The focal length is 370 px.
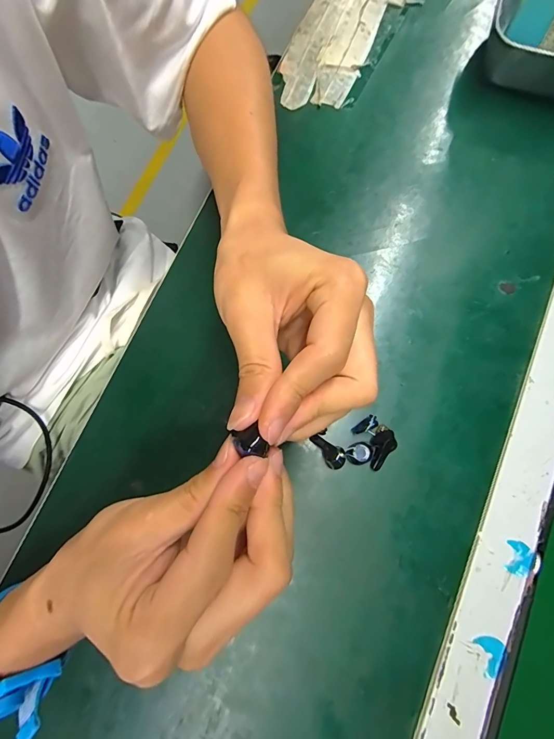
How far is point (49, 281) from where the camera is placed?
0.334 metres

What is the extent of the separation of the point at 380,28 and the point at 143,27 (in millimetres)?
244

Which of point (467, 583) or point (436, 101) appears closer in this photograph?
point (467, 583)

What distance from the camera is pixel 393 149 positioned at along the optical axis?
1.098 ft

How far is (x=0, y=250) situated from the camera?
26.7 cm

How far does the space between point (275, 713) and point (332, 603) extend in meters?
0.077

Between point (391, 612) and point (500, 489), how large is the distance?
0.118m

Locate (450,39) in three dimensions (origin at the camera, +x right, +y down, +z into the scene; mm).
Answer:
(169, -321, 361)

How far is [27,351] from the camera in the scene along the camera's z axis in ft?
1.170

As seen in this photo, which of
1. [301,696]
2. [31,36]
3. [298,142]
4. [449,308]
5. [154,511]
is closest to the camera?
[154,511]

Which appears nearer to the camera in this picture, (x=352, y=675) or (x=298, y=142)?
(x=352, y=675)

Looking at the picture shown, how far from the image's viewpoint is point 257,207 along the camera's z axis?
21.4 cm

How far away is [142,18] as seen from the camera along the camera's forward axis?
0.808ft

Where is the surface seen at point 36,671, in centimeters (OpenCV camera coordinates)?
(-12.7, 16.0, 19.6)

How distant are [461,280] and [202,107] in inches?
9.56

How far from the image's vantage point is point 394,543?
0.264 m

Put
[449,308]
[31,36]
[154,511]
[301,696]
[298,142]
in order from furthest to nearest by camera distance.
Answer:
[298,142] → [449,308] → [301,696] → [31,36] → [154,511]

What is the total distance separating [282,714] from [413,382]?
0.245m

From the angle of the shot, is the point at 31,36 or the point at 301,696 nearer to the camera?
the point at 31,36

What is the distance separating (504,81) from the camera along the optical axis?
33.4cm

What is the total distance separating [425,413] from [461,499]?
0.214ft

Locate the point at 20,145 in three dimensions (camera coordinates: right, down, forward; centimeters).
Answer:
(-16.6, -14.5, 24.0)

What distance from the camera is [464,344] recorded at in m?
0.294
